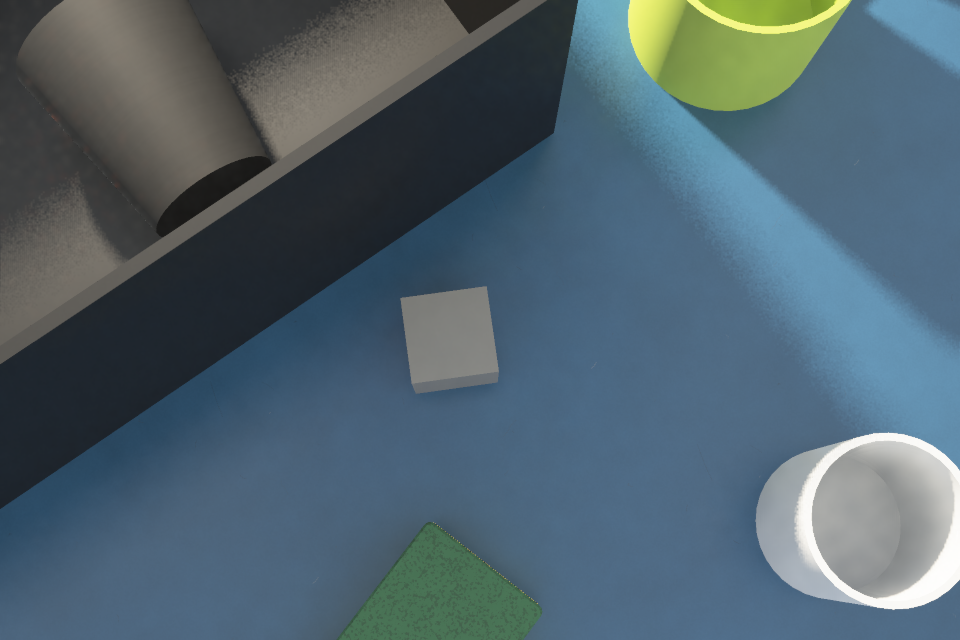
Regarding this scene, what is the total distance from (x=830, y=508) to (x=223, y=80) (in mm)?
328

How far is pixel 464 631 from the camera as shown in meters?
0.54

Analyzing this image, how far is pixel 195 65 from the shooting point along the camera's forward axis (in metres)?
0.54

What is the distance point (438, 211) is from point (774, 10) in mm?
189

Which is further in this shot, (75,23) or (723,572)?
(723,572)

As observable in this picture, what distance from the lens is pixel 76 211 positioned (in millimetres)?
595

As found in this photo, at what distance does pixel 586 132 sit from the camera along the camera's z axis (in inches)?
23.81

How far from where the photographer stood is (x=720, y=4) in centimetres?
61.2

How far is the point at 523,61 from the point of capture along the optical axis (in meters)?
0.48

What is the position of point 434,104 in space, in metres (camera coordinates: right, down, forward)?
(-0.016, -0.078, 0.458)

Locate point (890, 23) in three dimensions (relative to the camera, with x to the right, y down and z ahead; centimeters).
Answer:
(19.8, -14.3, 61.4)

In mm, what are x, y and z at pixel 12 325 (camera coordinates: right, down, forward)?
(-215, 3, 585)

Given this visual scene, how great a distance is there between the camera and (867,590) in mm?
550

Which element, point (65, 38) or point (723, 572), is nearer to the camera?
point (65, 38)

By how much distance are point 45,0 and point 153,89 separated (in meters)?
0.13

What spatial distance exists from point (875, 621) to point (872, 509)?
0.05 metres

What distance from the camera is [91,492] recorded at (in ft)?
1.89

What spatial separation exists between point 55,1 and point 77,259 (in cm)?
12.8

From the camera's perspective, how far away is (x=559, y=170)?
0.60 metres

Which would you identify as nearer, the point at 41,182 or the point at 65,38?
the point at 65,38

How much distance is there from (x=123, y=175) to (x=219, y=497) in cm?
15.0
